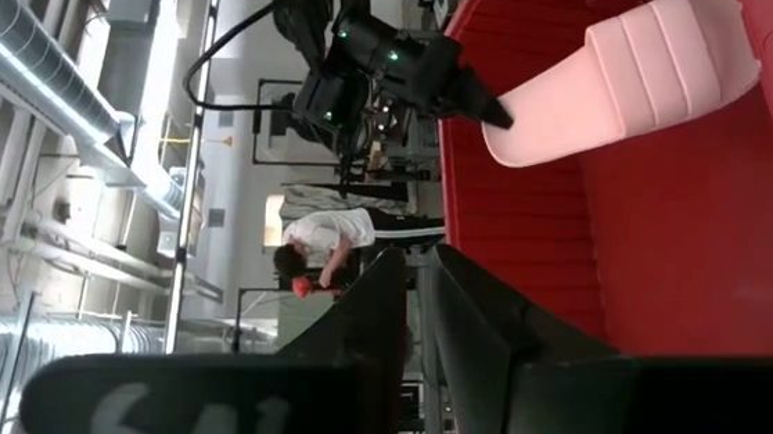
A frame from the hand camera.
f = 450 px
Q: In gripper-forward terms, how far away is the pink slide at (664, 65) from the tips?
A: 25.0 cm
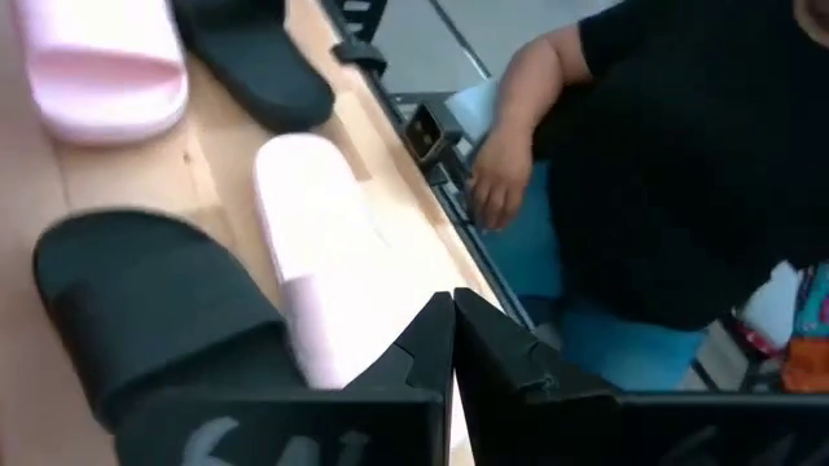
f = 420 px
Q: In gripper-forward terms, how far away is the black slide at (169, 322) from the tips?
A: 8.0 cm
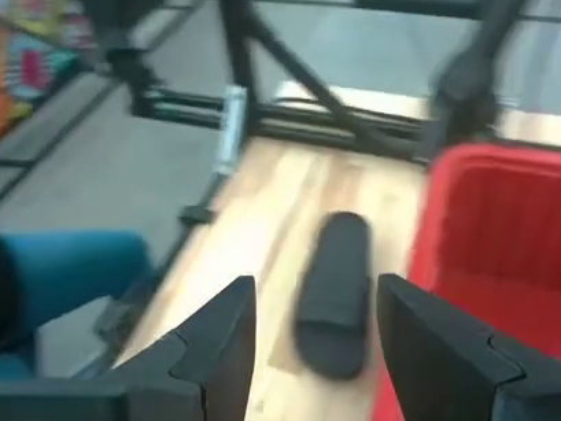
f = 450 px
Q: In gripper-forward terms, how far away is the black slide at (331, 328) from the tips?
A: 35.1 cm
